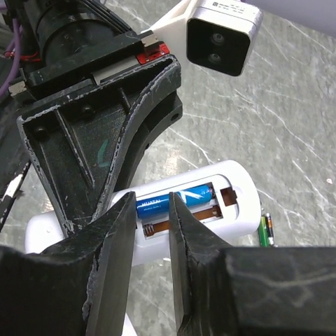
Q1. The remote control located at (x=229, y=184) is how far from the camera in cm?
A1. Around 15.7 centimeters

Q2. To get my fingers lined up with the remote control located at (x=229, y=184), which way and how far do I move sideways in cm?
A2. 4.4 centimeters to the right

